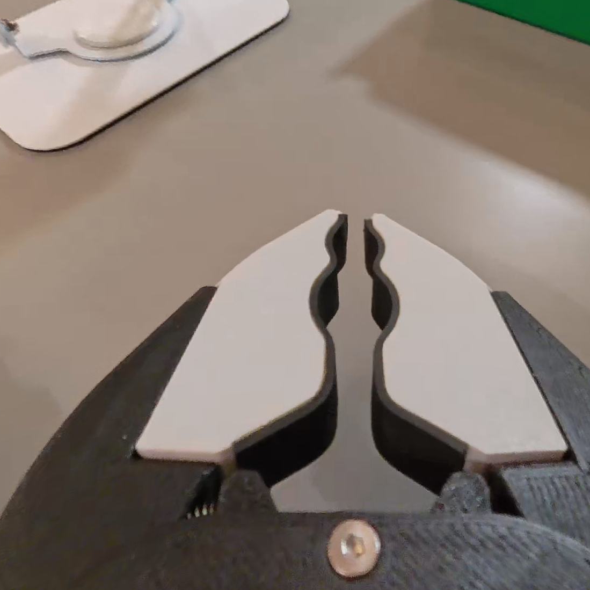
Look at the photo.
Which is nearer in depth, pixel [151, 310] or pixel [108, 437]? Reply in plain English.

Pixel [151, 310] and pixel [108, 437] differ in depth, and the closer of them is pixel [108, 437].

Which of pixel [328, 374] and pixel [361, 43] is at the greater distance from the camera? Reply in plain English.

Between pixel [328, 374] and pixel [361, 43], the more distant from the lens is pixel [361, 43].

Find the distance between pixel [328, 374] and pixel [455, 277]. Report lengths in m. Round it. Reply in plain English.

Measured in 3D, the distance from pixel [328, 374] to pixel [455, 277] is 0.04m.

How much distance separates the camera from pixel [252, 344]? Report lengths in m. Round it. Reply in plain English.

Relative to the camera, pixel [252, 344] sits at a depth of 0.09m.

In this picture, how far from the camera is pixel [455, 277]? Report lengths in m. Round it. Reply in plain English.

By my estimate, pixel [455, 277] is 0.09m from the camera.

How far into the scene is pixel [394, 374], counting from the camera? Report lengths in m. Round it. Reply in plain English.

The distance from the camera to pixel [394, 374] is 0.08m.

